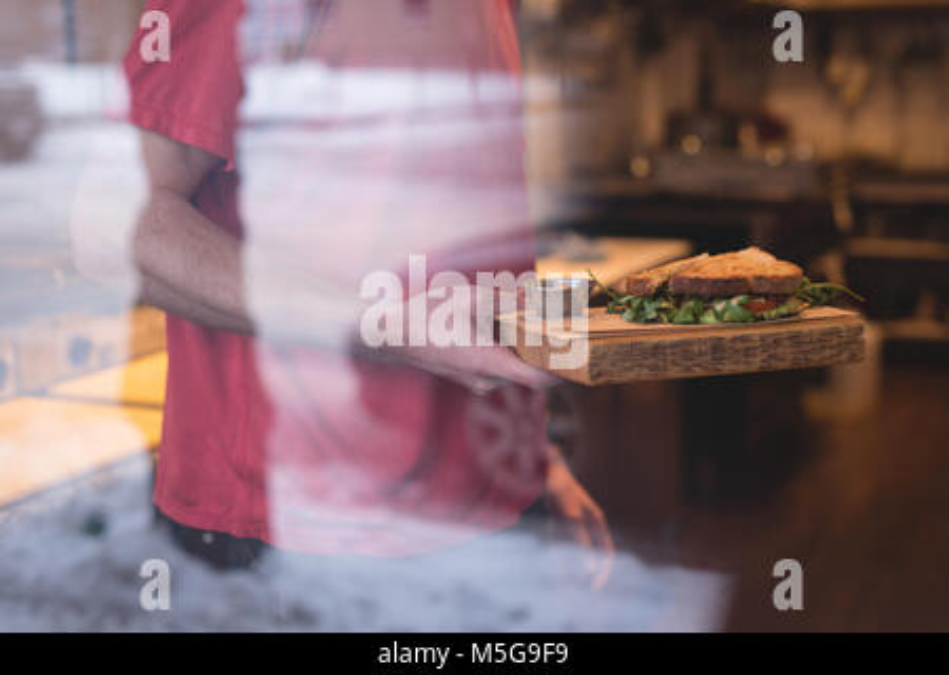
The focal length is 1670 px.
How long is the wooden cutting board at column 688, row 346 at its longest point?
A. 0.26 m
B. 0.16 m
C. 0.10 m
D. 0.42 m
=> A
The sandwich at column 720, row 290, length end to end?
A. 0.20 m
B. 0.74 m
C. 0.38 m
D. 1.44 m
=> A
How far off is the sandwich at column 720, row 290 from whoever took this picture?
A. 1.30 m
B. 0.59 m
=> A
